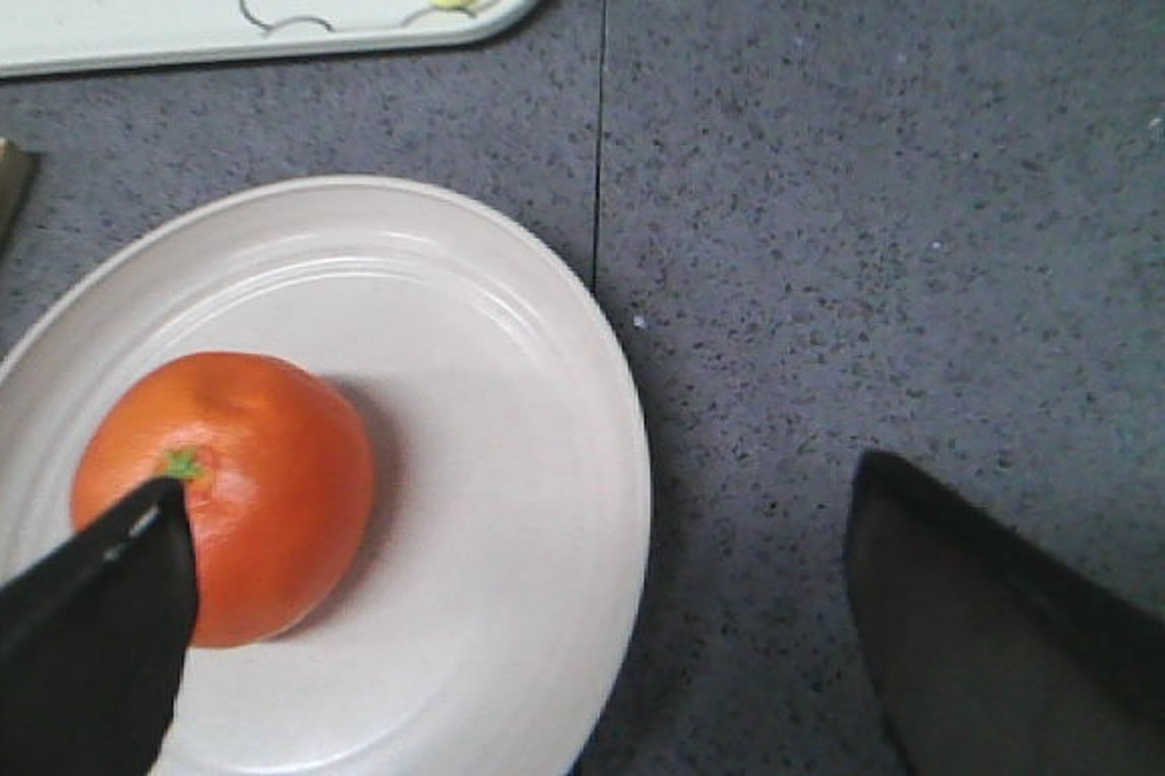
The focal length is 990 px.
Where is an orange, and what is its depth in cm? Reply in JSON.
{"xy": [265, 443], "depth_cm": 23.0}
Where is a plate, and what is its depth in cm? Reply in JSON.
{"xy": [467, 645], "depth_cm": 24.9}
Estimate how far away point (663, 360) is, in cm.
28.0
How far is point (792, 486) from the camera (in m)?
0.26
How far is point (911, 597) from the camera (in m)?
0.10
